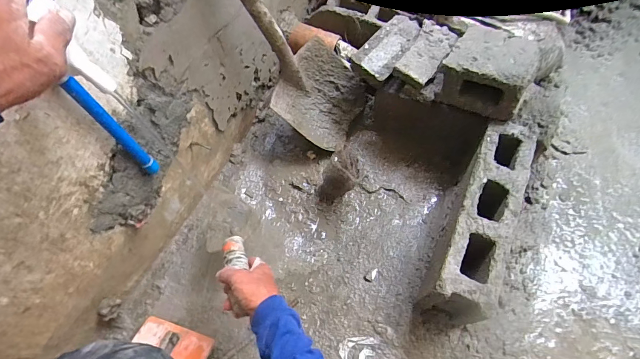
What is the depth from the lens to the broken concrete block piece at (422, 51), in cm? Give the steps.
Edge pixels: (445, 27), (406, 82)
Real size parallel to the image plane ≈ 15.6 cm
Size in pixels = sqrt((445 - 406)^2 + (82 - 27)^2) = 67 px
Focal length ≈ 340 px
Depth = focal length * real size / size in pixels = 340 * 15.6 / 67 = 79.2 cm
